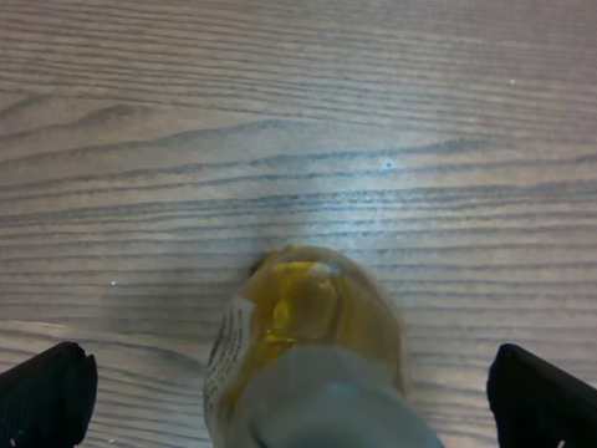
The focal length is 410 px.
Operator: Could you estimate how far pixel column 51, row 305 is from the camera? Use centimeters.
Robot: Approx. 20.2 cm.
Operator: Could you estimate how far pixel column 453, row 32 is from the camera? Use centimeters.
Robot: Approx. 21.9 cm.
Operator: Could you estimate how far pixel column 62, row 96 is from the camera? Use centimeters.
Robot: Approx. 20.9 cm.
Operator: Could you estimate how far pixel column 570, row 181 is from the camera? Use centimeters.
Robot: Approx. 21.7 cm.
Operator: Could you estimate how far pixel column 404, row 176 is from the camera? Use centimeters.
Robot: Approx. 21.3 cm.
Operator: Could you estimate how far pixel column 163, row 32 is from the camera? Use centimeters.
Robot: Approx. 21.3 cm.
